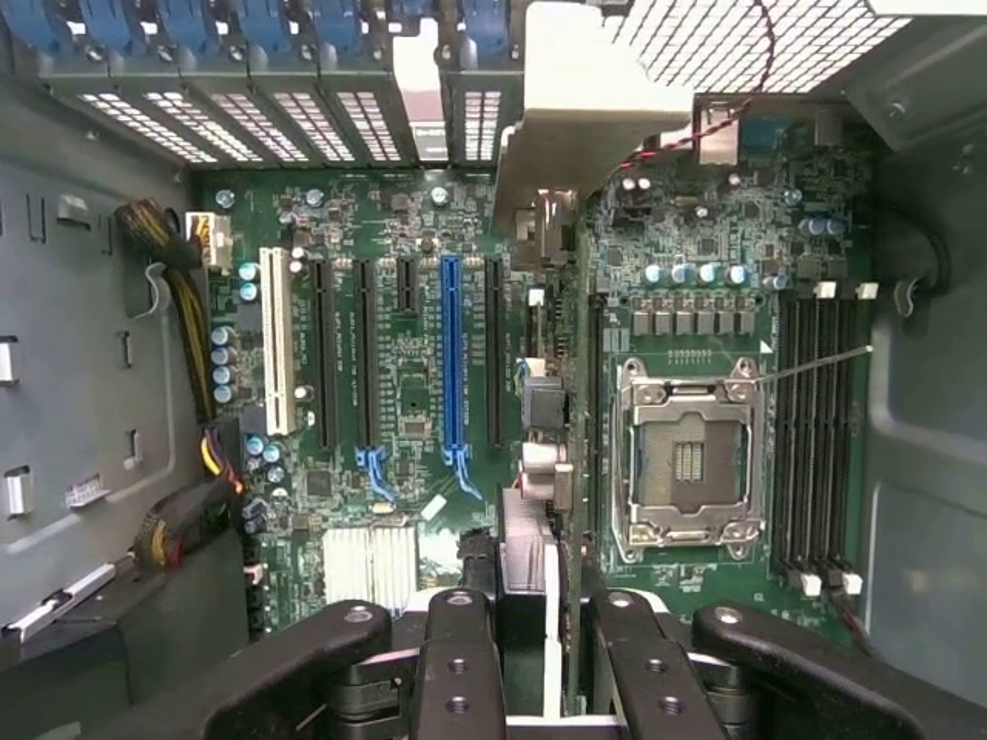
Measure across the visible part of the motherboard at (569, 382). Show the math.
Physical span ~ 31.6 cm
Edges: (214, 390), (864, 376)
Apparent span = sqrt((864 - 214)**2 + (390 - 376)**2) = 650 px
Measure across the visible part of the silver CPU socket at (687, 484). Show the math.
Physical span ~ 8.3 cm
Edges: (687, 380), (687, 546)
Apparent span = 546 - 380 = 166 px
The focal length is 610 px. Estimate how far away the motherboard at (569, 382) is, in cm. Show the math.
Depth = focal length * physical span / apparent span = 610 * 31.6 / 650 = 29.7 cm
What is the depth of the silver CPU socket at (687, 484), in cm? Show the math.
Depth = focal length * physical span / apparent span = 610 * 8.3 / 166 = 30.5 cm
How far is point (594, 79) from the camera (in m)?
0.086
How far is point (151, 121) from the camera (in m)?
0.213
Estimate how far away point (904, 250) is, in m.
0.278
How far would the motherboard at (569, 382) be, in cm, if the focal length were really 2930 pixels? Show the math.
Depth = focal length * physical span / apparent span = 2930 * 31.6 / 650 = 142.4 cm
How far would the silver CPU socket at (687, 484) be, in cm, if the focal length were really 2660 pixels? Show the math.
Depth = focal length * physical span / apparent span = 2660 * 8.3 / 166 = 133.0 cm
